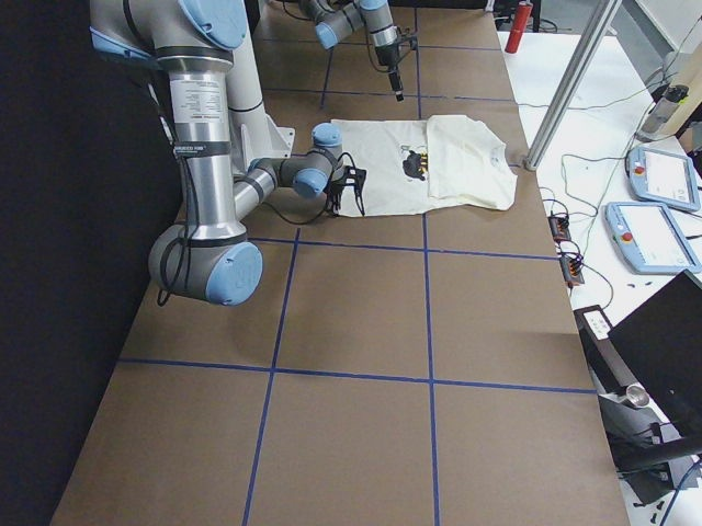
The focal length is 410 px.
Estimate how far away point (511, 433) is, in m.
0.937
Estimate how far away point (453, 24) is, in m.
2.069
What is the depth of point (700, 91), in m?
1.562
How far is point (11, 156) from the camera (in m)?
0.719
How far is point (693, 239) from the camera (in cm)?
138.8
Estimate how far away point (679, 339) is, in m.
0.824
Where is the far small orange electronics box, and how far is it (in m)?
(558, 225), 1.382 m
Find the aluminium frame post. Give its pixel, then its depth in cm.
(600, 19), 102.3 cm
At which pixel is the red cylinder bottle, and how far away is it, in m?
(523, 15), 1.957 m
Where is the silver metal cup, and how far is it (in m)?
(636, 392), 1.069 m
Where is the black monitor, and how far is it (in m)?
(660, 341), 0.869 m
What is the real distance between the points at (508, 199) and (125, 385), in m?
1.244
